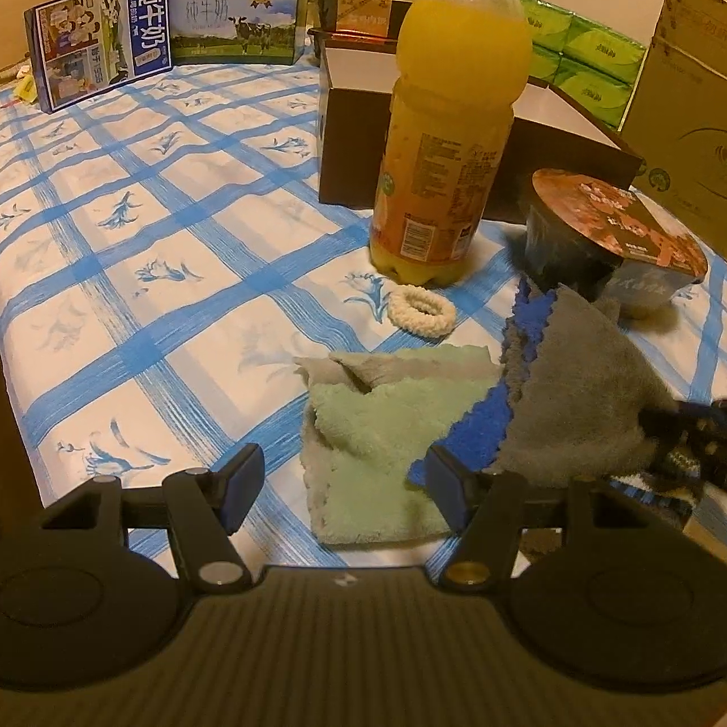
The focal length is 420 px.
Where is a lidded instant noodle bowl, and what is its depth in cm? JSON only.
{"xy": [617, 240], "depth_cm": 27.2}
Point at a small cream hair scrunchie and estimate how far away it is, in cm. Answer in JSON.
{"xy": [422, 311], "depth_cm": 31.8}
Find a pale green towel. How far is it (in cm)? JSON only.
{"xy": [379, 444], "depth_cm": 21.7}
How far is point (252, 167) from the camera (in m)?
0.427
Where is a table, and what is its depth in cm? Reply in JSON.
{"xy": [141, 229], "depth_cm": 34.5}
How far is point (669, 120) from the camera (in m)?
0.441
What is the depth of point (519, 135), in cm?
32.8
